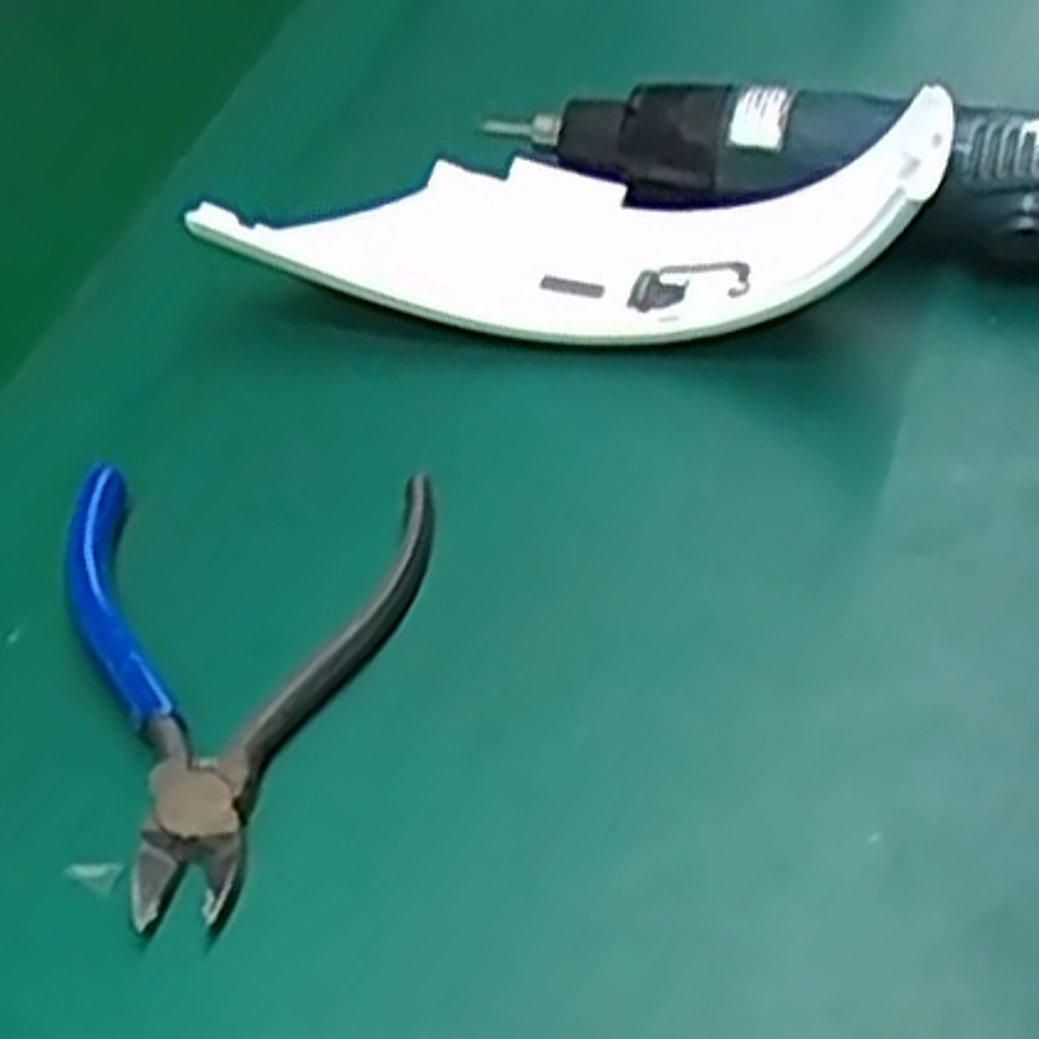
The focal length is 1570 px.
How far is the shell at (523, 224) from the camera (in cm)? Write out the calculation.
Edges: (182, 225), (956, 108)
Physical size across the line of sight ≈ 19.5 cm
Apparent size = √((956 - 182)² + (225 - 108)²) = 783 px
Depth = focal length × physical size / apparent size = 1570 × 19.5 / 783 = 39.1 cm
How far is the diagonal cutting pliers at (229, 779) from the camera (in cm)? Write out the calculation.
Edges: (424, 476), (141, 934)
Physical size across the line of sight ≈ 11.5 cm
Apparent size = √((424 - 141)² + (934 - 476)²) = 538 px
Depth = focal length × physical size / apparent size = 1570 × 11.5 / 538 = 33.6 cm
